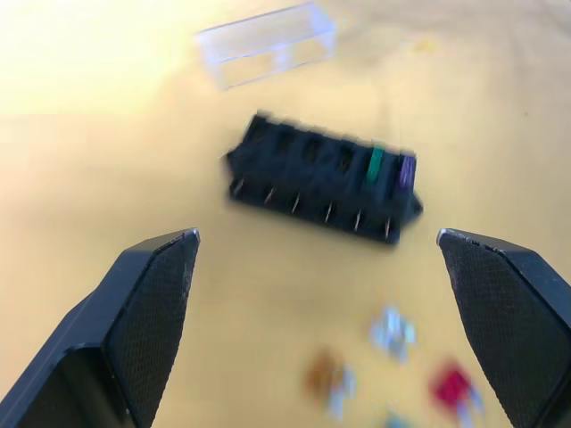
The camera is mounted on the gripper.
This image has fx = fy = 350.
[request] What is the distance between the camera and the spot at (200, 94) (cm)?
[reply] 23.7 cm.
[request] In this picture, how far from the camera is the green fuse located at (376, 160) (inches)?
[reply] 7.2 in.
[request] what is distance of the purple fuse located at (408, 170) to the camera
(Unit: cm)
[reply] 18.1 cm.
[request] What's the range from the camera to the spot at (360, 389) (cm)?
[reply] 14.9 cm.
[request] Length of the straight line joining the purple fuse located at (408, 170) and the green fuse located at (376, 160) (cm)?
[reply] 1.7 cm.
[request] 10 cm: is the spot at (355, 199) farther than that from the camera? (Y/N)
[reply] Y.
